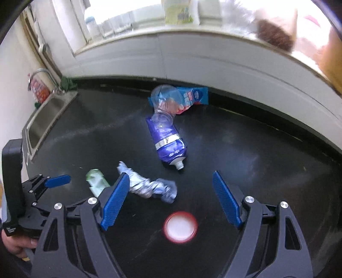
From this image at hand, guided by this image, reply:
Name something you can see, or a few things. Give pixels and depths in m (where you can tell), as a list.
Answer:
- red lid (180, 226): 0.171 m
- crushed purple-labelled bottle (168, 141): 0.236 m
- steel sink (44, 120)
- crumpled silver wrapper (147, 187): 0.189 m
- blue packet (192, 97): 0.281 m

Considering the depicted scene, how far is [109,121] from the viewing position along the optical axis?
1.048ft

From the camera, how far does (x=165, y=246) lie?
161mm

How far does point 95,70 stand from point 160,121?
14.91 inches

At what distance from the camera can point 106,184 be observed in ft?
0.716

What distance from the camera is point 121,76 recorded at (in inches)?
14.45

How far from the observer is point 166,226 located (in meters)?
0.170

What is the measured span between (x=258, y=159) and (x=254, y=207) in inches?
7.50

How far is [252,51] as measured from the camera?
15.8 cm

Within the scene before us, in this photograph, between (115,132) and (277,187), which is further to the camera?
(115,132)

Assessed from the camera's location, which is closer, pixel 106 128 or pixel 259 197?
pixel 259 197

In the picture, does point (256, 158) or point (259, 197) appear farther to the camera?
point (256, 158)

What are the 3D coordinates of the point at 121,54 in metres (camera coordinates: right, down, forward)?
(-0.140, -0.239, 0.293)

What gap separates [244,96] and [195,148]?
0.160m

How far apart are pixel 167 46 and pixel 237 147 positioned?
0.841ft

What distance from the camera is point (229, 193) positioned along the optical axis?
84 mm

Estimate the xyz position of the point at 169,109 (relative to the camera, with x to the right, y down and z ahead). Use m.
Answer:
(-0.004, -0.066, 0.284)

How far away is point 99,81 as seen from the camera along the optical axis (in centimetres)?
43.1
